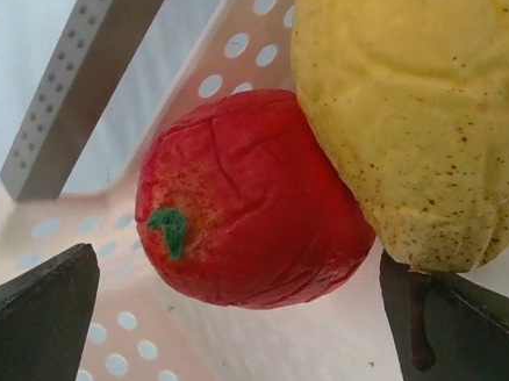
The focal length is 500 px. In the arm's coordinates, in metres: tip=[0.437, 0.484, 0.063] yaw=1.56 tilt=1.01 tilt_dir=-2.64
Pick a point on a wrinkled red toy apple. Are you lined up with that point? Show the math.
Wrinkled red toy apple: at (243, 205)
Where the gripper would land if it went straight down: (238, 258)
Offset right in the picture ≈ 0.021 m
Offset up in the picture ≈ 0.018 m
Picture right, in the arm's axes = (cos(yaw), sin(yaw)) = (cos(1.56), sin(1.56)) = (0.011, 1.000)
Picture up, in the arm's axes = (-sin(yaw), cos(yaw)) = (-1.000, 0.011)
Move = offset right × picture right + offset up × picture up = 0.021 × (0.011, 1.000) + 0.018 × (-1.000, 0.011) = (-0.018, 0.021) m
Target = tip + move = (0.437, 0.484) + (-0.018, 0.021) = (0.419, 0.505) m
Distance to move = √((-0.018)² + 0.021²) = 0.028 m
Lined up (within 0.02 m)? 0.028 ≥ 0.02, so no
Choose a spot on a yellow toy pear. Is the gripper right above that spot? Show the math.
Yellow toy pear: at (487, 83)
Where the gripper would land if it went straight down: (238, 258)
Offset right in the picture ≈ 0.074 m
Offset up in the picture ≈ 0.040 m
Picture right, in the arm's axes = (cos(yaw), sin(yaw)) = (cos(1.56), sin(1.56)) = (0.011, 1.000)
Picture up, in the arm's axes = (-sin(yaw), cos(yaw)) = (-1.000, 0.011)
Move = offset right × picture right + offset up × picture up = 0.074 × (0.011, 1.000) + 0.040 × (-1.000, 0.011) = (-0.039, 0.074) m
Target = tip + move = (0.437, 0.484) + (-0.039, 0.074) = (0.398, 0.558) m
Distance to move = √((-0.039)² + 0.074²) = 0.084 m
Lined up (within 0.02 m)? 0.084 ≥ 0.02, so no
